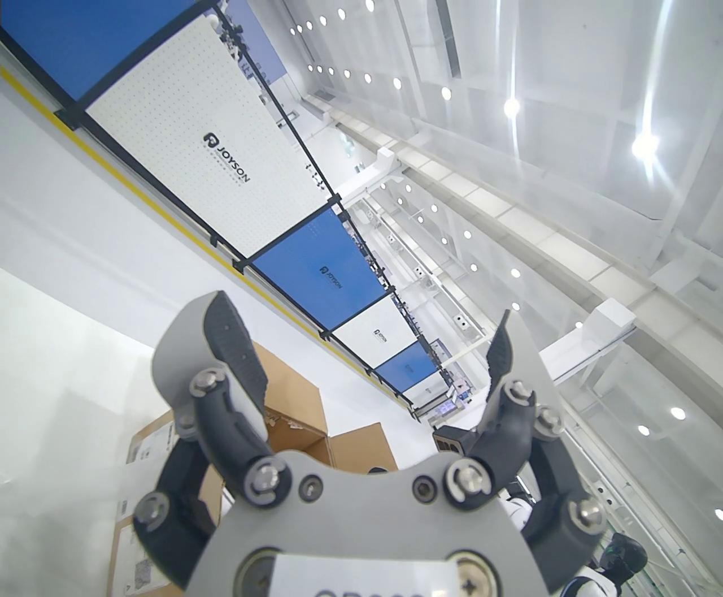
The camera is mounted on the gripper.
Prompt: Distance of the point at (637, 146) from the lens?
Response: It's 442.4 cm away.

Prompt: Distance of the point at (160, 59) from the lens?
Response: It's 151.6 cm away.

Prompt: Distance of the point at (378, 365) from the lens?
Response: It's 473.3 cm away.

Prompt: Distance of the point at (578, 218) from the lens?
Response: It's 632.4 cm away.

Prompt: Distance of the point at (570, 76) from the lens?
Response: It's 458.0 cm away.

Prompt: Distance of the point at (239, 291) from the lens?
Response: It's 233.6 cm away.

